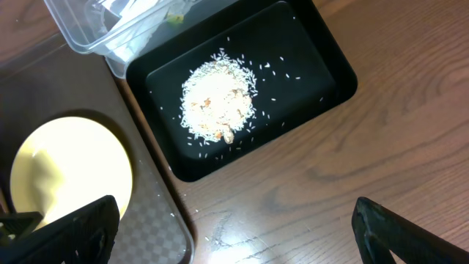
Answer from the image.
how far up or down should you move the gripper, in its own frame, to line up on the black tray located at [274, 29], in cm?
up by 6
distance from fingertips to the round yellow plate located at [70, 169], in cm? Leave out the unit.
37
Would the hand remain short of the black tray located at [274, 29] following a 20 centimetres forward move along its axis? Return a boolean.
True
Which direction, left or right, aligns the end effector with the black tray located at [274, 29]?
right
